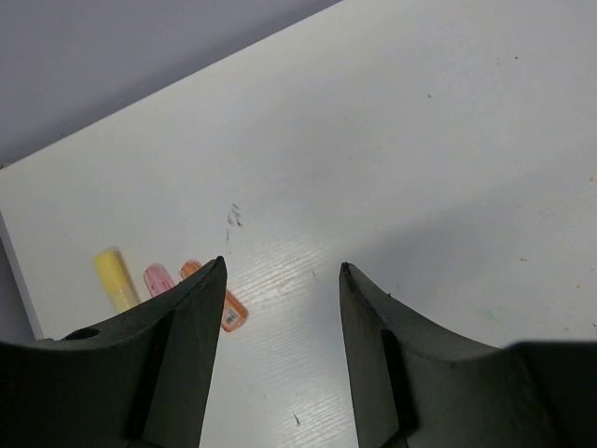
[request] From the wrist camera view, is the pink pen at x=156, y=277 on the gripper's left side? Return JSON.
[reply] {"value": true}
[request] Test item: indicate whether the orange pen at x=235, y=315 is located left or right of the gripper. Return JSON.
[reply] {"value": "left"}
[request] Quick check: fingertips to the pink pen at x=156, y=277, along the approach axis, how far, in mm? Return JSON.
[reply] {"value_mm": 123}
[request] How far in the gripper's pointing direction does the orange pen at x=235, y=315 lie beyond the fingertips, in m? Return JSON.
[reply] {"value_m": 0.089}
